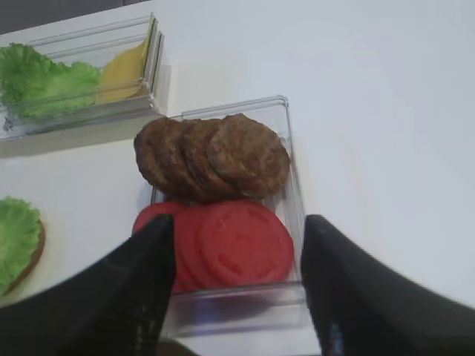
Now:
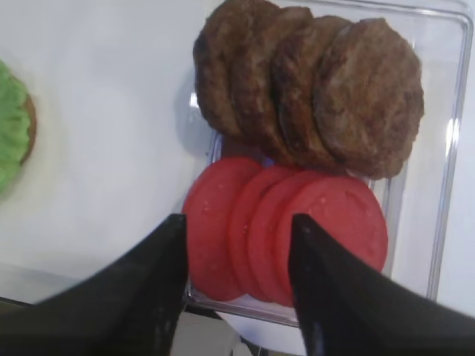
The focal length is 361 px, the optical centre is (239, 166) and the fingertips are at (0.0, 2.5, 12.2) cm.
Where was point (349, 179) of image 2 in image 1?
[249, 202]
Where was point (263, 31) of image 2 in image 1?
[171, 127]
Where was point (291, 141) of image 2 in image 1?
[198, 178]
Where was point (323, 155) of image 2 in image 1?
[220, 182]
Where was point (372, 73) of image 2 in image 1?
[241, 138]
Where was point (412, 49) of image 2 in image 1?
[268, 127]
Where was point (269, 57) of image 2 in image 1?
[177, 138]
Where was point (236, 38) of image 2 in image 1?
[157, 134]
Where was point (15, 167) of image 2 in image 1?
[26, 260]
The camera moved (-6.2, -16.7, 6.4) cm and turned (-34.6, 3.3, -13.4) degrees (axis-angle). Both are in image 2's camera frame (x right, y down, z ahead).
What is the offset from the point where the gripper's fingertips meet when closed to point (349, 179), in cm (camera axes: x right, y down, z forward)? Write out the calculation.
In image 1: (249, 202)
Lens distortion: small
Without the rotation = (249, 202) rotated by (34.6, -3.3, 13.4) degrees = (246, -32)
Disparity in y = -32 - 179 = -211 px
Pixels from centre = -32 - 166 = -198 px
Depth = (focal length * move down - pixels from centre * move ahead) / disparity = (361 * (-16.7) - (-198) * 6.4) / (-211) = (-6028.7 - (-1267.2)) / (-211) = -4761.5 / (-211) = 22.6 cm
Right of the camera = (x - centre x) * depth / focal length = (349 - 239) * 22.6 / 361 = 6.9 cm
Down from the camera = (y - centre y) * depth / focal length = (179 - 166) * 22.6 / 361 = 0.8 cm
From the fingertips = (right, down, depth) - fingertips = (6.9, 0.8, 22.6) - (0.0, 2.5, 12.2) = (6.9, -1.7, 10.4) cm
Is that point where the fingertips would close? no
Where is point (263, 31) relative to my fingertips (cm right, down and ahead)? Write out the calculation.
In image 1: (171, 127)
Lens distortion: small
Without the rotation = (171, 127) rotated by (34.6, -3.3, 13.4) degrees = (169, -172)
Disparity in y = -172 - 31 = -203 px
Pixels from centre = -172 - 166 = -338 px
Depth = (focal length * move down - pixels from centre * move ahead) / disparity = (361 * (-16.7) - (-338) * 6.4) / (-203) = (-6028.7 - (-2163.2)) / (-203) = -3865.5 / (-203) = 19.0 cm
Right of the camera = (x - centre x) * depth / focal length = (263 - 239) * 19.0 / 361 = 1.3 cm
Down from the camera = (y - centre y) * depth / focal length = (31 - 166) * 19.0 / 361 = -7.1 cm
From the fingertips = (right, down, depth) - fingertips = (1.3, -7.1, 19.0) - (0.0, 2.5, 12.2) = (1.3, -9.6, 6.8) cm
Is that point where the fingertips would close? no
